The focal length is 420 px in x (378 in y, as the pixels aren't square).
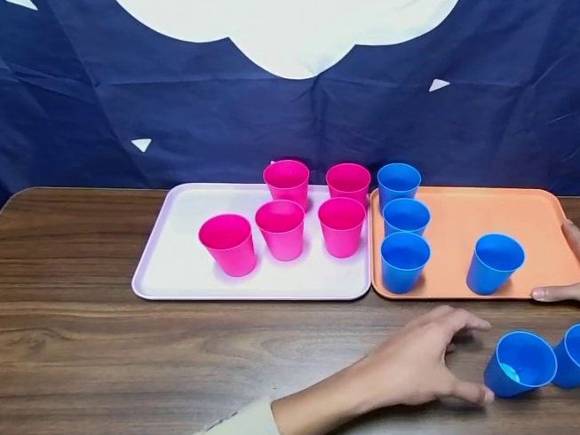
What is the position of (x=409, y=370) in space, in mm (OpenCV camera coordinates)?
(108, 156, 367)

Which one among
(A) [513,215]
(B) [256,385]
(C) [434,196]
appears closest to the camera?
(B) [256,385]

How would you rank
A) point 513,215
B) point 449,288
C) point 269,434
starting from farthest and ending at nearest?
point 513,215 > point 449,288 > point 269,434

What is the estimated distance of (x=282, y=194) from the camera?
23.32 inches

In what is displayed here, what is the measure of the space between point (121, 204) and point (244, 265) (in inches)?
10.02

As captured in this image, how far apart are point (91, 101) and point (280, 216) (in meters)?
0.27

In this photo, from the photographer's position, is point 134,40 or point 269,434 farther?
point 134,40

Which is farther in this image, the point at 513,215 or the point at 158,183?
the point at 158,183

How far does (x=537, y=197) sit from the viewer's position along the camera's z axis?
2.020 feet

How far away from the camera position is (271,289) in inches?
22.14

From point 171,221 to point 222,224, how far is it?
142 mm

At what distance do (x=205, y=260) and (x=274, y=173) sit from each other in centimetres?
16.0

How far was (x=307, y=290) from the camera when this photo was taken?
554mm

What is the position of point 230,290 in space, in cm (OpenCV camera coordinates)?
(-7.5, 10.5, 56.9)

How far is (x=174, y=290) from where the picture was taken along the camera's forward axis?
0.57 metres

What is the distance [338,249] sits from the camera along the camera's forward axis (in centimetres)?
57.5

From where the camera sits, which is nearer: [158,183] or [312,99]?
[312,99]

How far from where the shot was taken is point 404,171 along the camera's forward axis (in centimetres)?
57.7

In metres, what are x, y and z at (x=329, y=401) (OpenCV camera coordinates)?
(0.033, 0.176, 0.357)

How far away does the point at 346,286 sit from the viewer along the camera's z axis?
0.55m

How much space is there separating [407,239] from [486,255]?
0.10 meters

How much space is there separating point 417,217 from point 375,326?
0.17 meters

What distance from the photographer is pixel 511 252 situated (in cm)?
46.5
